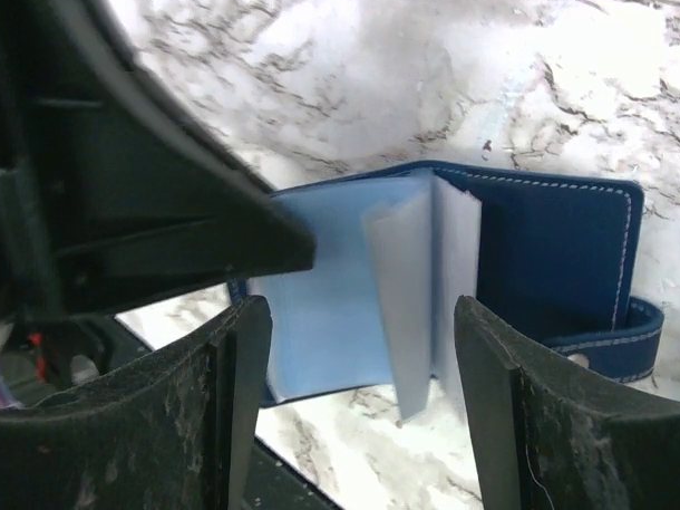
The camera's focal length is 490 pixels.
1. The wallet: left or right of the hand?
right
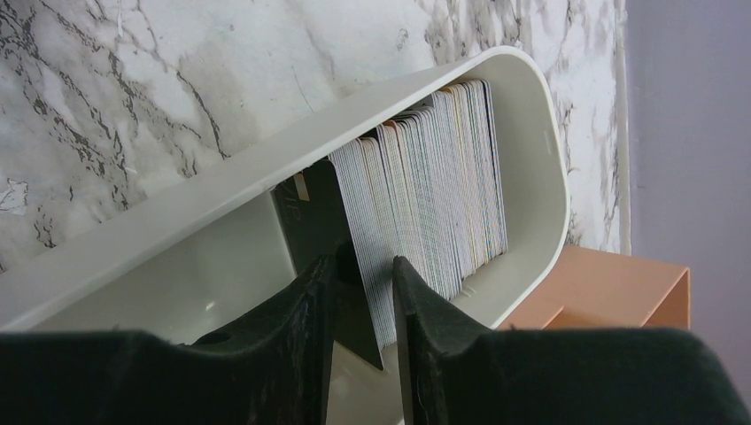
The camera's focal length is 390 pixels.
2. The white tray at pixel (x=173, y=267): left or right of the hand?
left
